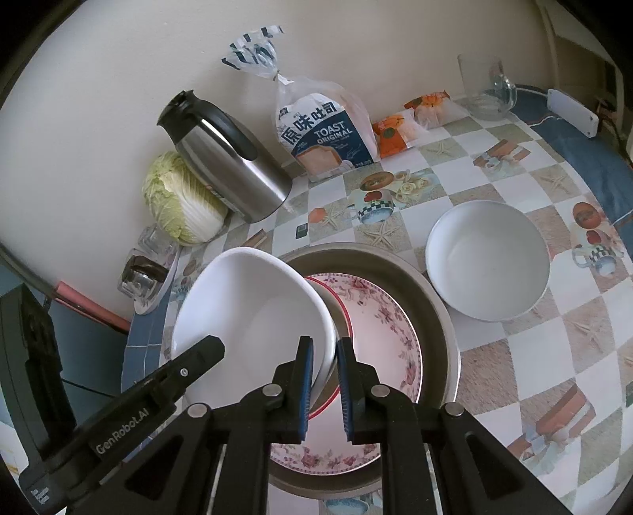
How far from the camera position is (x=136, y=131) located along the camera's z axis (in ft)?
1.203

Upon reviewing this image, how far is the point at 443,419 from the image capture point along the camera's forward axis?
0.203ft

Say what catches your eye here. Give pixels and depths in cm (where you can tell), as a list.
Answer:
- flowered plate (391, 336): 19.6 cm
- smaller red-rimmed dish (336, 301)

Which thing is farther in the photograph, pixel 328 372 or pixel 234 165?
pixel 234 165

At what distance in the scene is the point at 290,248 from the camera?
35.6 cm

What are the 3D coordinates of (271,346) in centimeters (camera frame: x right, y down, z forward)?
(-3.6, 4.9, 17.0)

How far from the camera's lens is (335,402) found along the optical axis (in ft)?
0.656

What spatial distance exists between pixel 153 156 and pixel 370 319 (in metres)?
0.607

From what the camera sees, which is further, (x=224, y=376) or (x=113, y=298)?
(x=113, y=298)

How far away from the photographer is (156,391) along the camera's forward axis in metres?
0.083

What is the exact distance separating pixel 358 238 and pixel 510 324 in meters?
0.206

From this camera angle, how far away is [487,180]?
241mm

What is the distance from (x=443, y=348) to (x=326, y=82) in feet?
1.198

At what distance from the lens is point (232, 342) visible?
17.5cm

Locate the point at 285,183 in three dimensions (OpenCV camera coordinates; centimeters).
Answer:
(-6.6, -17.7, 42.1)

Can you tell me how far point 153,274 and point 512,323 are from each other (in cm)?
68.7

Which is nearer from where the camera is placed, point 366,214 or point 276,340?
point 276,340

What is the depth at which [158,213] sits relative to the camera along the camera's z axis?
1.258 feet
